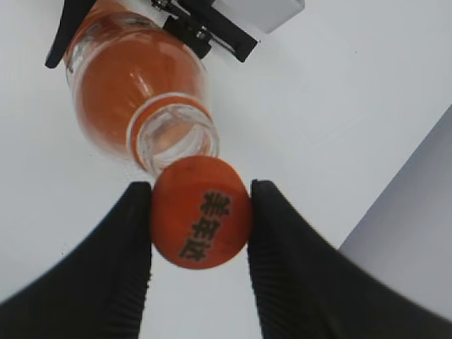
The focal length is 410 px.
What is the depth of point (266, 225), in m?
0.094
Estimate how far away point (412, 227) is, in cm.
57.2
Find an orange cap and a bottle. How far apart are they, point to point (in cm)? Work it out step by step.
Orange cap: pixel (201, 203), depth ≈ 10.6 cm
Bottle: pixel (135, 80), depth ≈ 15.6 cm
Offset across the image ≈ 4.5 cm
Depth offset = 15.6 - 10.6 = 5.0 cm
Distance = √(offset across the image² + depth offset²) = √(4.5² + 5.0²) = 6.7 cm
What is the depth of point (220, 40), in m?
0.288
